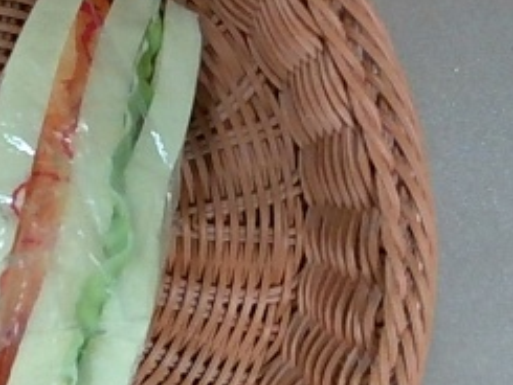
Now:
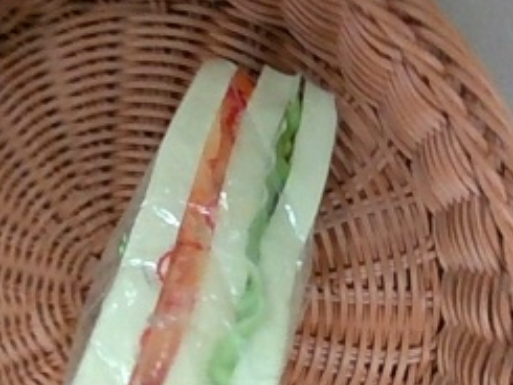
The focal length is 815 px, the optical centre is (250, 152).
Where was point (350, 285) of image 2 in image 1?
[211, 221]
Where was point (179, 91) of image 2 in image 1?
[27, 2]
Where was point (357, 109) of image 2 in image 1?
[224, 33]
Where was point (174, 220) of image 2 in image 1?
[28, 148]
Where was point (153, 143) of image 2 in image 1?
out of view
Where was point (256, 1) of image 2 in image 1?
out of view
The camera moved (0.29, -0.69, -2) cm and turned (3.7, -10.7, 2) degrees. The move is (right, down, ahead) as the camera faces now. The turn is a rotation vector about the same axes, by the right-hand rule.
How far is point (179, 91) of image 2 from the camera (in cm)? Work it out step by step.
In image 1: (27, 2)
Lens distortion: small
Without the rotation = (27, 2) rotated by (-3.7, 10.7, -2) degrees = (182, 65)
Parallax in y = 65 - 91 = -26 px
Pixels from centre = 65 - 152 = -87 px
Depth = (focal length * move down - pixels from centre * move ahead) / parallax = (815 * (-0.69) - (-87) * (-2)) / (-26) = (-562.35 - 174) / (-26) = -736.35 / (-26) = 28.3 cm
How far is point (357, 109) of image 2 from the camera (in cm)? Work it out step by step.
In image 1: (224, 33)
Lens distortion: small
Without the rotation = (224, 33) rotated by (-3.7, 10.7, -2) degrees = (374, 84)
Parallax in y = 84 - 109 = -25 px
Pixels from centre = 84 - 152 = -68 px
Depth = (focal length * move down - pixels from centre * move ahead) / parallax = (815 * (-0.69) - (-68) * (-2)) / (-25) = (-562.35 - 136) / (-25) = -698.35 / (-25) = 27.9 cm
